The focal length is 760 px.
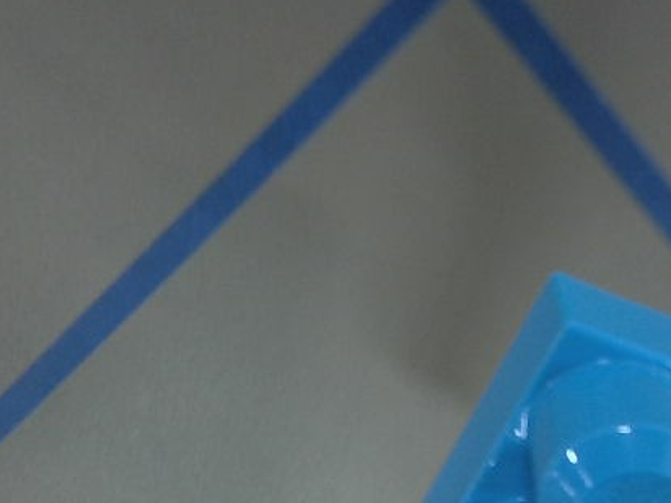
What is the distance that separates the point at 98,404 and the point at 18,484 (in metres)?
0.04

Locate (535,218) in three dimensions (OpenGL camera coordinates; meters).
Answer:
(0.057, 0.009, -0.214)

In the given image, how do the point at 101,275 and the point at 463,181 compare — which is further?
the point at 101,275

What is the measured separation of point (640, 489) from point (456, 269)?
0.385ft

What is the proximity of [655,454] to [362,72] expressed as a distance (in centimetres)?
13.3

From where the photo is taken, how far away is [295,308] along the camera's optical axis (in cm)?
23.1

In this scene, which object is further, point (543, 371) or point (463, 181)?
point (463, 181)

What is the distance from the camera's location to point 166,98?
21.8 cm

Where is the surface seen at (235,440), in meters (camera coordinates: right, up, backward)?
(-0.032, -0.061, -0.248)

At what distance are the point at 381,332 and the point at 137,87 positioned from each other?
9.9 centimetres

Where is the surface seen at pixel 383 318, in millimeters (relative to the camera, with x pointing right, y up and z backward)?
(15, -20, -229)

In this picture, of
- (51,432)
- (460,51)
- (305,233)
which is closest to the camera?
(460,51)

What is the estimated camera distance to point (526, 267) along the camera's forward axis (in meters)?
0.22

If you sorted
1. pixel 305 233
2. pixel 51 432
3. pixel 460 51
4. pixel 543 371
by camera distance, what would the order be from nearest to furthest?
pixel 543 371
pixel 460 51
pixel 305 233
pixel 51 432

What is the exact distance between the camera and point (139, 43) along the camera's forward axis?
214 millimetres

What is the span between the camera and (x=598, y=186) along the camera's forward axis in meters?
0.21

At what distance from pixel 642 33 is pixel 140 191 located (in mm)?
146

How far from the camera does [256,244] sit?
0.744 ft

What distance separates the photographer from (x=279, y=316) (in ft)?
0.76

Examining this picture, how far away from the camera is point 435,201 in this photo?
216 millimetres

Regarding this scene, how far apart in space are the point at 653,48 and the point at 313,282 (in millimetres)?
115

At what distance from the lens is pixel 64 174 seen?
0.23 m

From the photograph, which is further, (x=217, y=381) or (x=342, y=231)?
(x=217, y=381)
